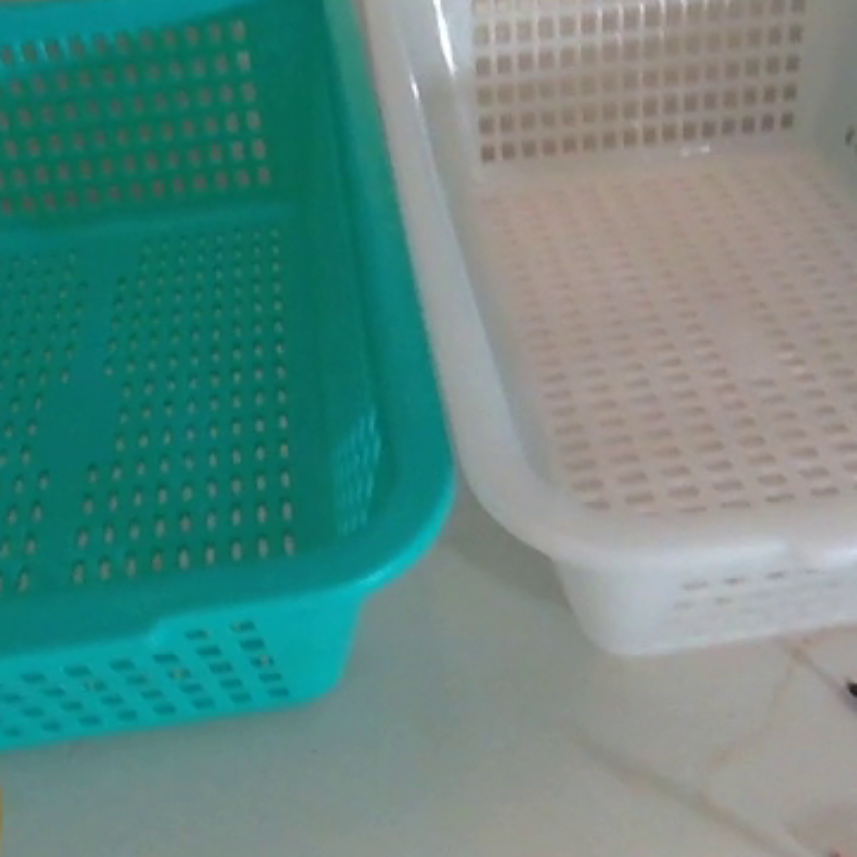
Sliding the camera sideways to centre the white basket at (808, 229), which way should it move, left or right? Right
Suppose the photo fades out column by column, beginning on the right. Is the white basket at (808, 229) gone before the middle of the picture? Yes
